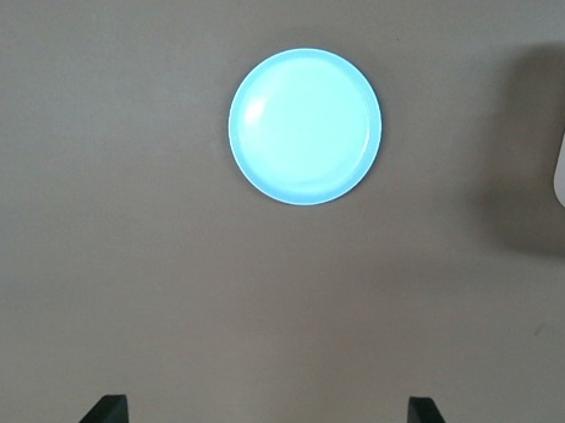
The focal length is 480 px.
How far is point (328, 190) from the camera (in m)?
0.598
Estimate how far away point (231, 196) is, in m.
0.615
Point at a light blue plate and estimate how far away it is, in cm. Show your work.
Location: (306, 110)
Edges: (305, 49), (305, 204)
Size in pixels = 204 - 49 = 155 px
Physical size ≈ 18.5 cm
Depth = focal length * physical size / size in pixels = 480 * 18.5 / 155 = 57.3 cm
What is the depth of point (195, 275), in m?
0.641
